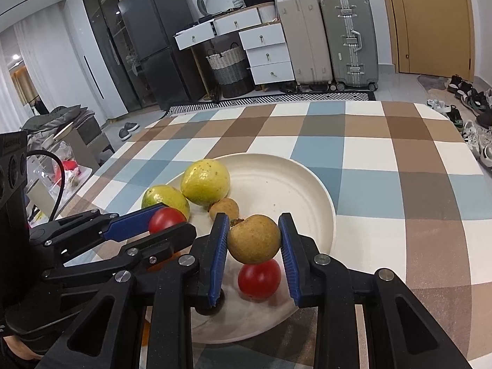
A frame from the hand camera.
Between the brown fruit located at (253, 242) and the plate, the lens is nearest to the brown fruit.
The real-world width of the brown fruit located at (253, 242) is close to 2.8 cm.
